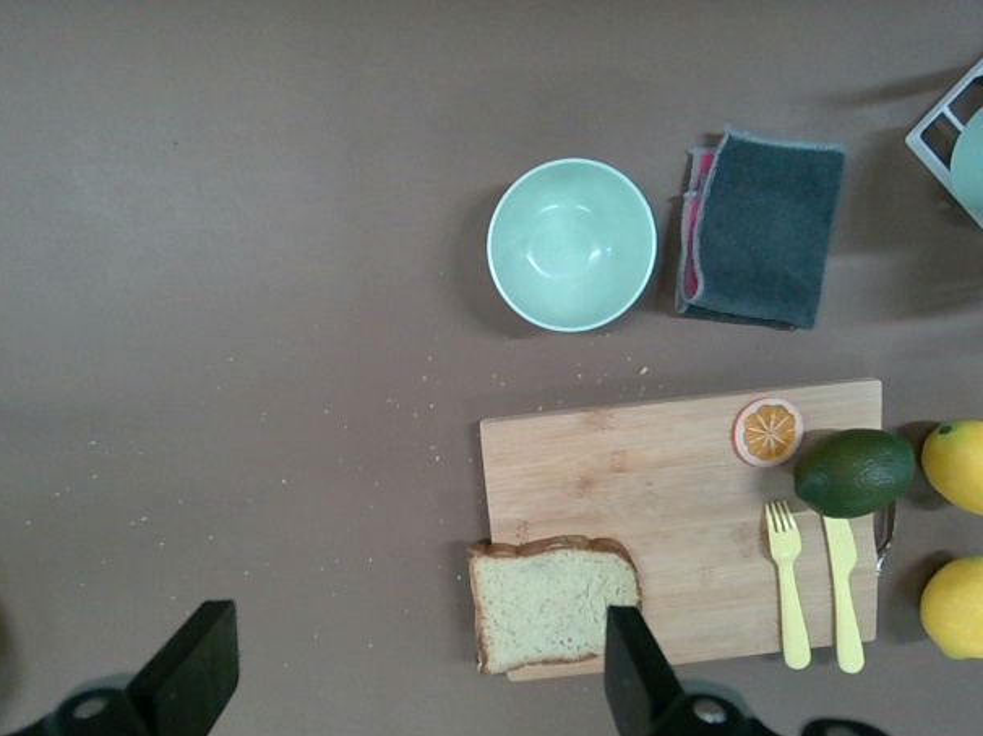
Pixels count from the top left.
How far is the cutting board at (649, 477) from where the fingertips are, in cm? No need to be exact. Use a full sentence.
The cutting board at (649, 477) sits 39 cm from the gripper's fingertips.
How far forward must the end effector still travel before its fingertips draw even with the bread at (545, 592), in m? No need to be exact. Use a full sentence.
Depth-wise, along the approach, the bread at (545, 592) lies in front of the fingers by 0.34 m.
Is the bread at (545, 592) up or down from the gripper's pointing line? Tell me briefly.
Move down.
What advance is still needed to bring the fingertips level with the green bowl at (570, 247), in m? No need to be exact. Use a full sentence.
The axial distance from the jaws to the green bowl at (570, 247) is 0.33 m.
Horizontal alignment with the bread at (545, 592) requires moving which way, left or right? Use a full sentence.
Compared with the jaws, the bread at (545, 592) is off to the right.
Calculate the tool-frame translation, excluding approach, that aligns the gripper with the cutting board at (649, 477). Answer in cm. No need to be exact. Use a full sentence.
Move the gripper 16 cm to the right and 5 cm down.
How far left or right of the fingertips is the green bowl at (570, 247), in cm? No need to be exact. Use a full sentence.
Relative to the jaws, the side-to-side position of the green bowl at (570, 247) is 9 cm to the right.
